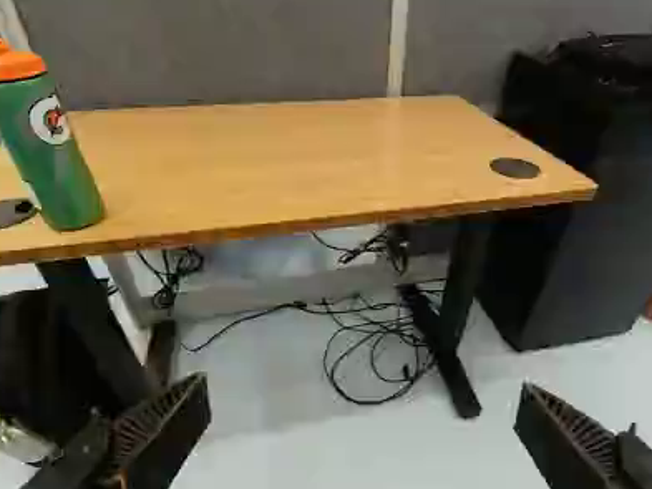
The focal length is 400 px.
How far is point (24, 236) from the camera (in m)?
0.506
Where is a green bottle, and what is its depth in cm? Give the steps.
Position in the image: (43, 153)
Edges: (8, 151), (66, 119)
Apparent size = √((66 - 8)² + (151 - 119)²) = 66 px
True size ≈ 7.0 cm
Depth = focal length · true size / apparent size = 400 · 7.0 / 66 = 42.4 cm
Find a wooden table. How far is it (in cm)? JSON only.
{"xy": [296, 169], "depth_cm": 70.2}
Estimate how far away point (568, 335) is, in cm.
125.3
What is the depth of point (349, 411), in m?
1.049
